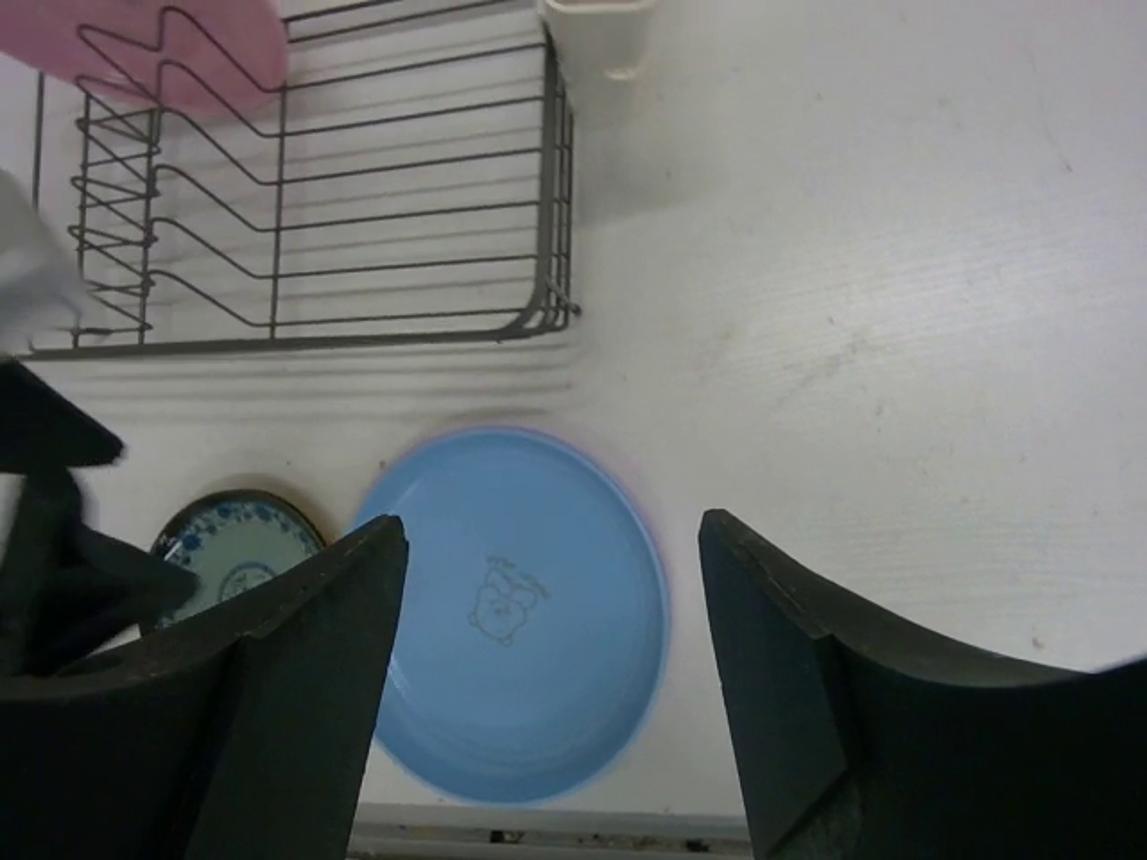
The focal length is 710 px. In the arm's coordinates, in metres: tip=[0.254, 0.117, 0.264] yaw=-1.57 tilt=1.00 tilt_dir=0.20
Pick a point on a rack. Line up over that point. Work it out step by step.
Rack: at (388, 205)
Where the gripper would land: (705, 512)
Error right in the image ≈ -0.190 m
Error up in the image ≈ 0.192 m
Image right, in the arm's axes = (cos(yaw), sin(yaw)) = (cos(-1.57), sin(-1.57)) = (0.001, -1.000)
Image up, in the arm's axes = (-sin(yaw), cos(yaw)) = (1.000, 0.001)
Move = error right × image right + error up × image up = -0.190 × (0.001, -1.000) + 0.192 × (1.000, 0.001) = (0.192, 0.190) m
New position = tip + move = (0.254, 0.117) + (0.192, 0.190) = (0.446, 0.307) m
Length of the move = √(0.192² + 0.190²) = 0.270 m
Lined up to begin with (within 0.02 m)? 0.270 ≥ 0.02, so no
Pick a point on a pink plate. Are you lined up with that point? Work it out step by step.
Pink plate: at (162, 45)
Where the gripper would land: (705, 512)
Error right in the image ≈ -0.293 m
Error up in the image ≈ 0.271 m
Image right, in the arm's axes = (cos(yaw), sin(yaw)) = (cos(-1.57), sin(-1.57)) = (0.001, -1.000)
Image up, in the arm's axes = (-sin(yaw), cos(yaw)) = (1.000, 0.001)
Move = error right × image right + error up × image up = -0.293 × (0.001, -1.000) + 0.271 × (1.000, 0.001) = (0.271, 0.293) m
New position = tip + move = (0.254, 0.117) + (0.271, 0.293) = (0.525, 0.410) m
Length of the move = √(0.271² + 0.293²) = 0.399 m
Lined up (within 0.02 m)? 0.399 ≥ 0.02, so no
